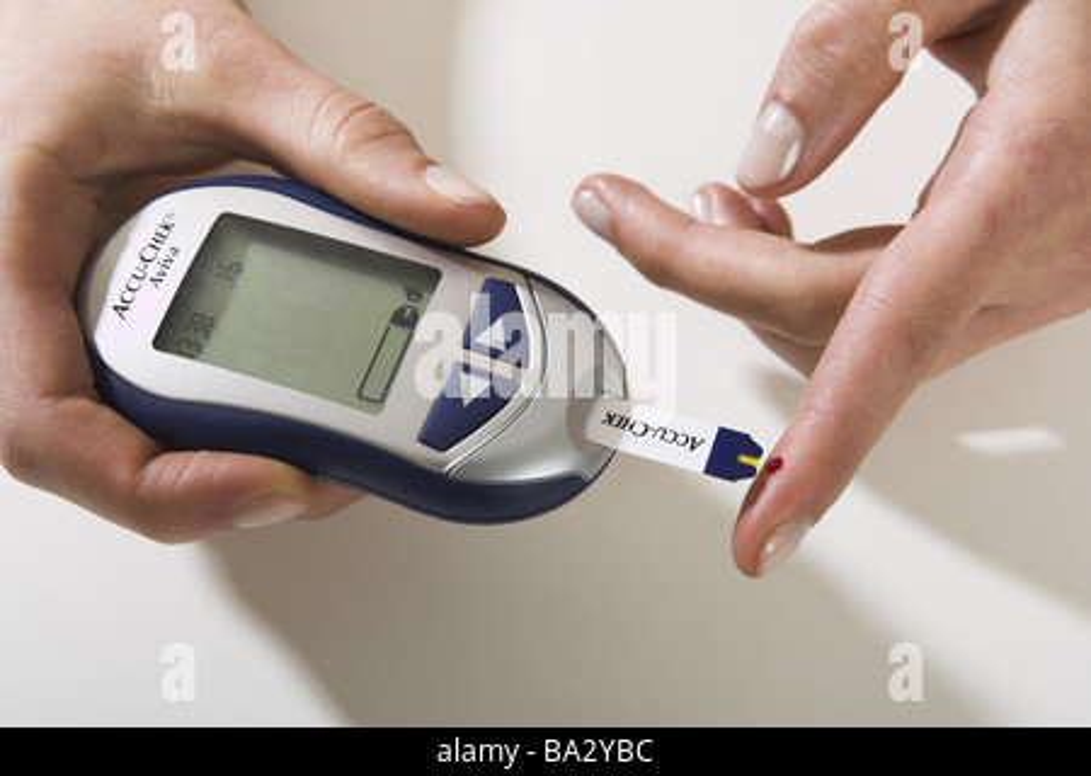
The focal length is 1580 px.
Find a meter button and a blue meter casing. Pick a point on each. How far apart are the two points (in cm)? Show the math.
Meter button: pixel (466, 406), depth ~ 26.0 cm
Blue meter casing: pixel (350, 352), depth ~ 26.6 cm
Offset in the image plane ~ 2.2 cm
Depth offset = 26.6 - 26.0 = 0.6 cm
Distance = sqrt(offset in the image plane**2 + depth offset**2) = sqrt(2.2**2 + 0.6**2) = 2.3 cm
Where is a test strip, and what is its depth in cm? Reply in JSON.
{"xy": [672, 440], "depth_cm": 26.0}
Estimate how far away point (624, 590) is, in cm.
30.1
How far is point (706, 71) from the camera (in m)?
0.34
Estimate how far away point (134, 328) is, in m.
0.27
